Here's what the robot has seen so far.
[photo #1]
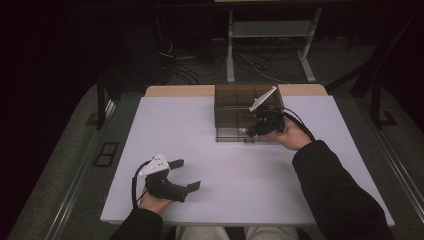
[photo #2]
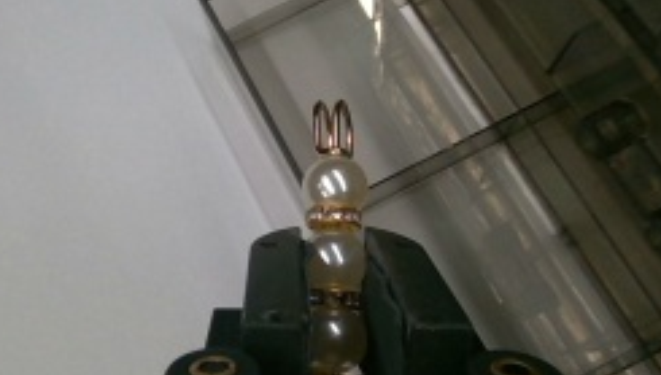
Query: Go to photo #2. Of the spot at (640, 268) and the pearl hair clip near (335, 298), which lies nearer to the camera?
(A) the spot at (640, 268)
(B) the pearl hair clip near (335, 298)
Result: (B) the pearl hair clip near (335, 298)
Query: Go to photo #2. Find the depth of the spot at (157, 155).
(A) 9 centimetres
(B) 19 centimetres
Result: (B) 19 centimetres
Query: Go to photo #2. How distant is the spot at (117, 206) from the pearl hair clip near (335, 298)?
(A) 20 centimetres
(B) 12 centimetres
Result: (B) 12 centimetres
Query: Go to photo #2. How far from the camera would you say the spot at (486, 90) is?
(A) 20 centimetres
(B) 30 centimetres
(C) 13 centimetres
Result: (A) 20 centimetres
